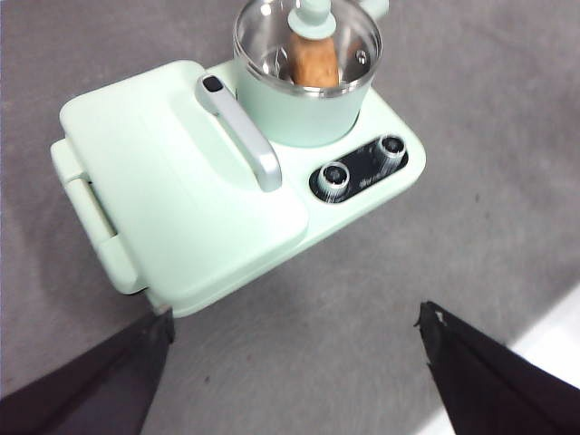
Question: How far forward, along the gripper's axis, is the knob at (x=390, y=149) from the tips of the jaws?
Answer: 14.3 inches along the approach axis.

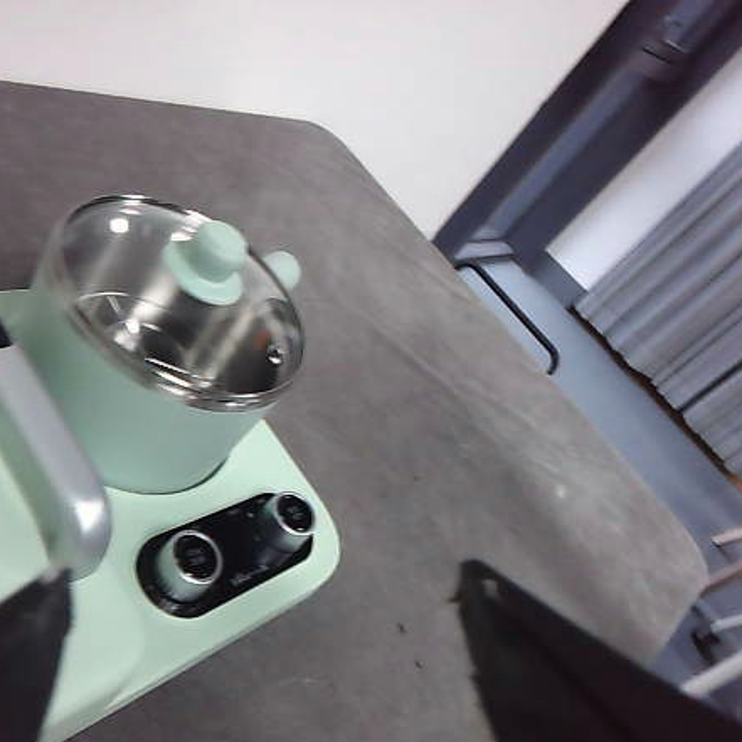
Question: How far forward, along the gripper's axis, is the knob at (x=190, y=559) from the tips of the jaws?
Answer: 9.5 inches along the approach axis.

